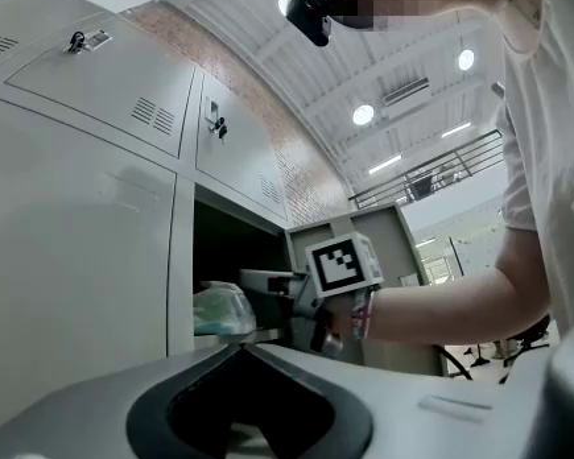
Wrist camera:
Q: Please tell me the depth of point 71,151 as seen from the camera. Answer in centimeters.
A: 12.3
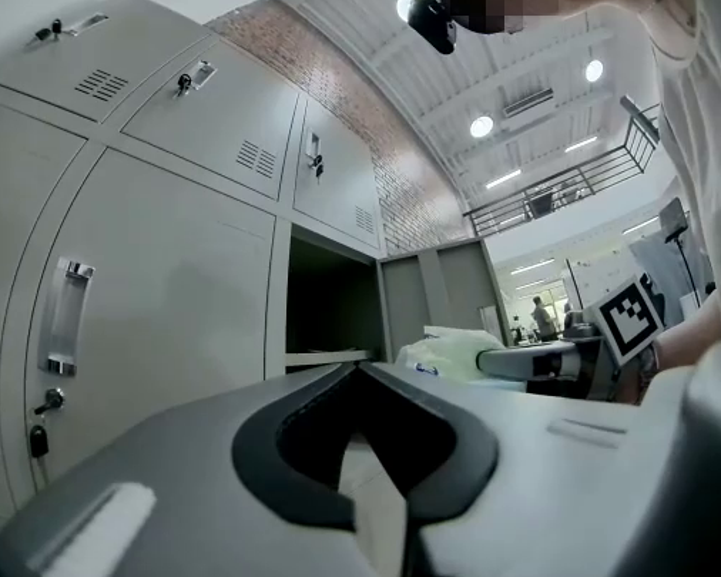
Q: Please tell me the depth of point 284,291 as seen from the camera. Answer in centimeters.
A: 30.2
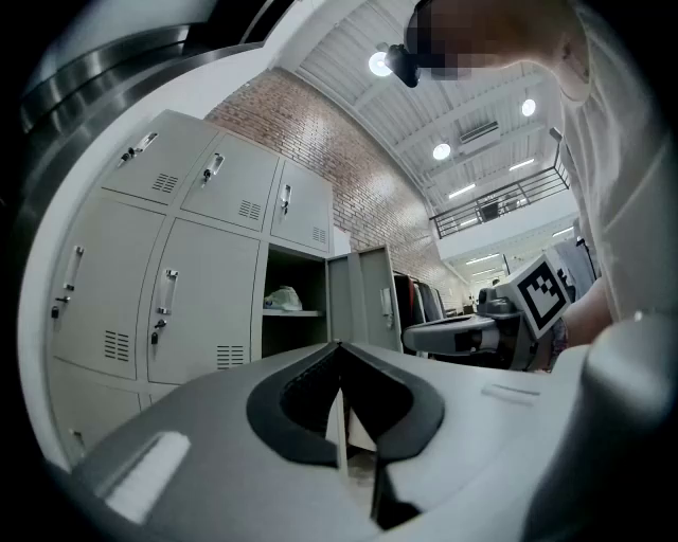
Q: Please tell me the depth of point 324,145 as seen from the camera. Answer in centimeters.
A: 168.1
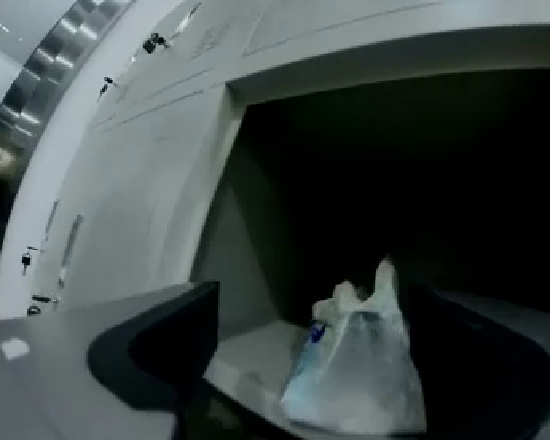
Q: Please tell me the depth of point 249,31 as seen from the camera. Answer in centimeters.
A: 19.2
